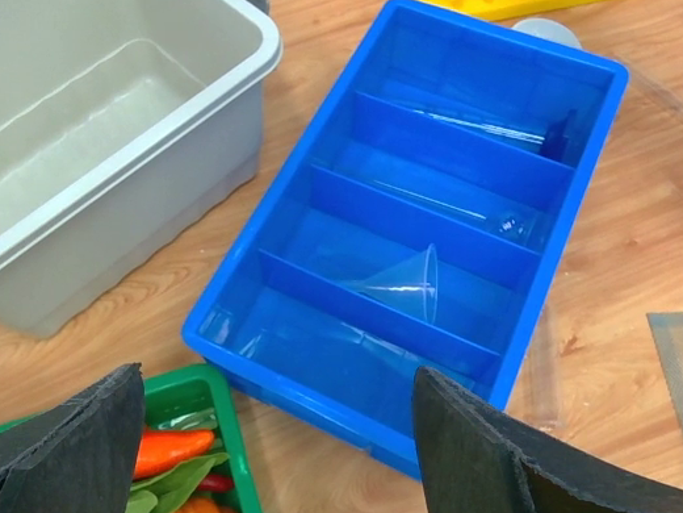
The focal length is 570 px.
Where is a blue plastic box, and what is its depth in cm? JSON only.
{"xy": [447, 151], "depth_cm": 46.7}
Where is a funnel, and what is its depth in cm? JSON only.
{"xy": [401, 287], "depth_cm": 41.1}
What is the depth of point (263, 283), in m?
0.449
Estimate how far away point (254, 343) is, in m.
0.440
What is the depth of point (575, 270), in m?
0.456
